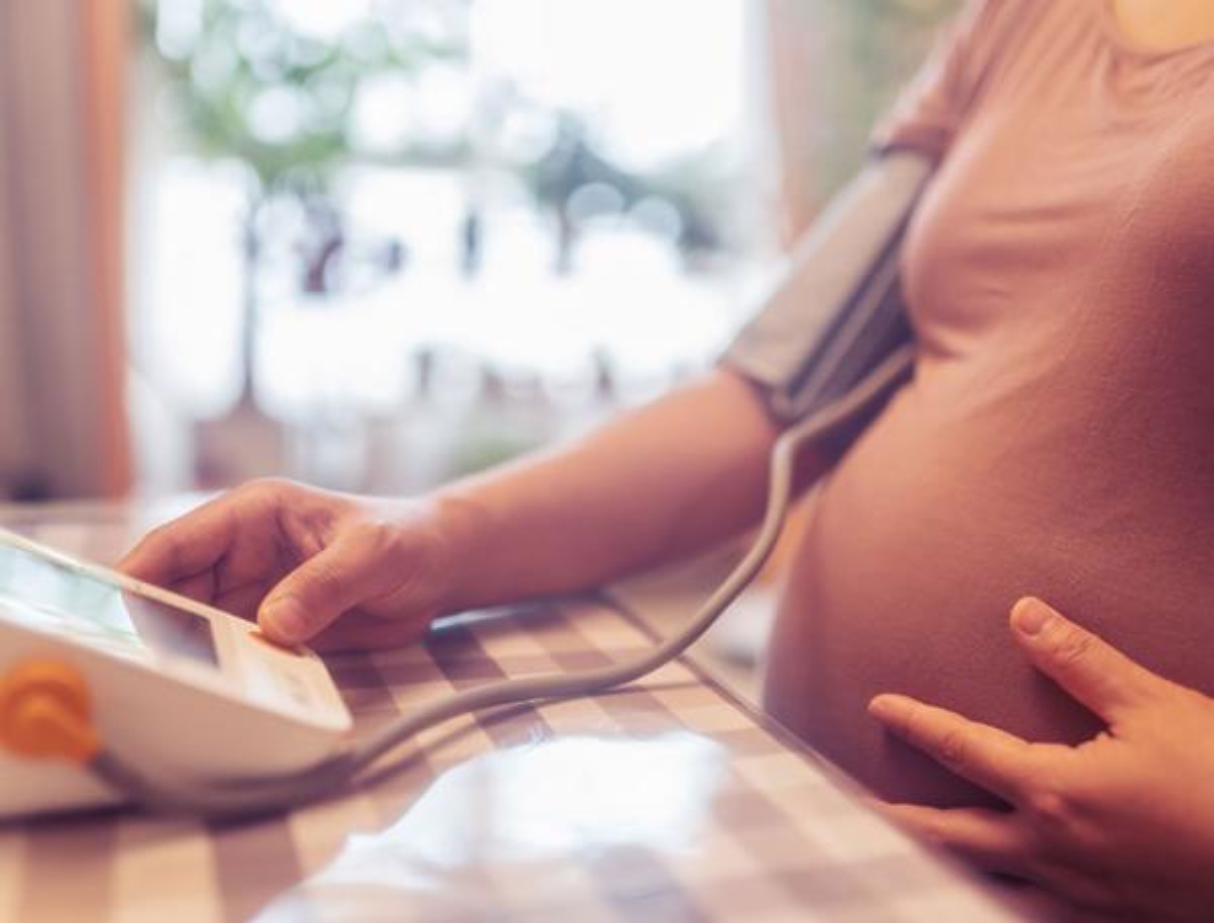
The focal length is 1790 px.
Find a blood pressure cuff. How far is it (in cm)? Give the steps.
Pixel: (836, 298)
Edges: (777, 420), (907, 152)
Size in the image = sqrt((907 - 777)^2 + (420 - 152)^2) = 298 px
True size: about 13.5 cm
Distance = focal length * true size / size in the image = 1790 * 13.5 / 298 = 81.1 cm
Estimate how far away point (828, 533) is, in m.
0.751
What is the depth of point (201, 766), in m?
0.557
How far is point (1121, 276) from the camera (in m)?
0.671
